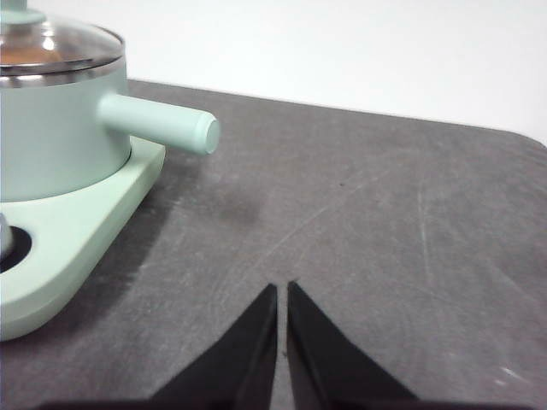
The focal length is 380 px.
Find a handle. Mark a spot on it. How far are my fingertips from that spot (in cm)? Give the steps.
Where the fingertips would meet: pixel (283, 296), depth ≈ 12.3 cm
Handle: pixel (163, 124), depth ≈ 26.8 cm
Ahead = object depth - fingertip depth = 26.8 - 12.3 = 14.5 cm
Right of the fingertips ≈ -8.2 cm
Down from the fingertips ≈ -8.5 cm
Straight-line distance = √(ahead² + right² + down²) = √(14.5² + (-8.2)² + (-8.5)²) = 18.7 cm
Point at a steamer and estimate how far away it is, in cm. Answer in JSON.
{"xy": [51, 129], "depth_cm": 25.6}
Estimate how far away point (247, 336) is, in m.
0.087
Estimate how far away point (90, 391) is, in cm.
21.9
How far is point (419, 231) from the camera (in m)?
0.399
